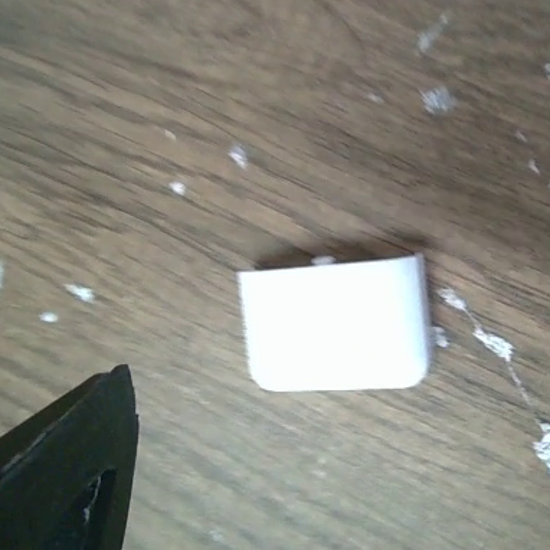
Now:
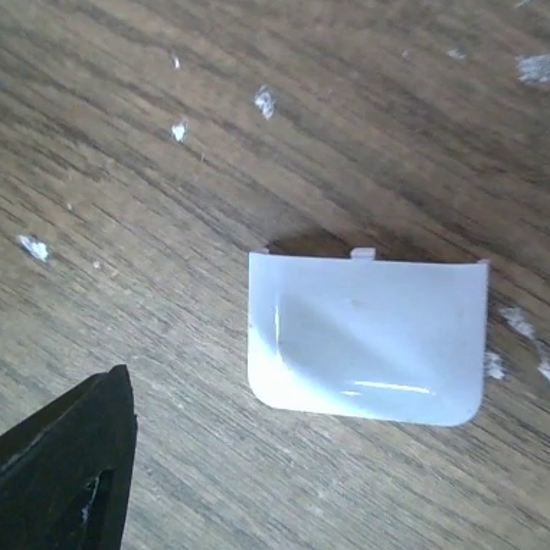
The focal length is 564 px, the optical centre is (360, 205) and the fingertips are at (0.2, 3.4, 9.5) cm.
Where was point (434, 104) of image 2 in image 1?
[364, 138]
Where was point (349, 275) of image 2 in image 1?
[313, 279]
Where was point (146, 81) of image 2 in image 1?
[148, 152]
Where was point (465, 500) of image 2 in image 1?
[433, 448]
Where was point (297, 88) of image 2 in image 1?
[261, 141]
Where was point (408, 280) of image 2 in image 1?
[359, 276]
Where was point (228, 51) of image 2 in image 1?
[206, 120]
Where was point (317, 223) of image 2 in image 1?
[290, 243]
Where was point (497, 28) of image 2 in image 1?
[403, 73]
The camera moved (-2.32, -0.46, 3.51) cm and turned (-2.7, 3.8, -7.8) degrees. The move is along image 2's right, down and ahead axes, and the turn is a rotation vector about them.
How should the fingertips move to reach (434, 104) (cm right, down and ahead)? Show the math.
Match in image 1: (364, 138)
Lens distortion: small
With the camera's turn undone = (364, 138) rotated by (2.7, -3.8, 7.8) degrees = (338, 109)
Parallax in x = 338 - 434 = -96 px
Pixels from centre = 338 - 360 = -22 px
Depth = (focal length * move right - pixels from centre * move ahead) / parallax = (564 * (-2.32) - (-22) * 3.51) / (-96) = (-1308.48 - (-77.22)) / (-96) = -1231.26 / (-96) = 12.8 cm
Right of the camera = (x - centre x) * depth / focal length = (434 - 360) * 12.8 / 564 = 1.7 cm
Down from the camera = (y - centre y) * depth / focal length = (104 - 205) * 12.8 / 564 = -2.3 cm
From the fingertips = (right, down, depth) - fingertips = (1.7, -2.3, 12.8) - (0.2, 3.4, 9.5) = (1.5, -5.7, 3.3) cm
Between the fingers? no
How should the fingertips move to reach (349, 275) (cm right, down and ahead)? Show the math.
Match in image 1: (313, 279)
Lens distortion: small
With the camera's turn undone = (313, 279) rotated by (2.7, -3.8, 7.8) degrees = (268, 243)
Parallax in x = 268 - 349 = -81 px
Pixels from centre = 268 - 360 = -92 px
Depth = (focal length * move right - pixels from centre * move ahead) / parallax = (564 * (-2.32) - (-92) * 3.51) / (-81) = (-1308.48 - (-322.92)) / (-81) = -985.56 / (-81) = 12.2 cm
Right of the camera = (x - centre x) * depth / focal length = (349 - 360) * 12.2 / 564 = -0.2 cm
Down from the camera = (y - centre y) * depth / focal length = (275 - 205) * 12.2 / 564 = 1.5 cm
From the fingertips = (right, down, depth) - fingertips = (-0.2, 1.5, 12.2) - (0.2, 3.4, 9.5) = (-0.4, -1.9, 2.7) cm
Between the fingers? no
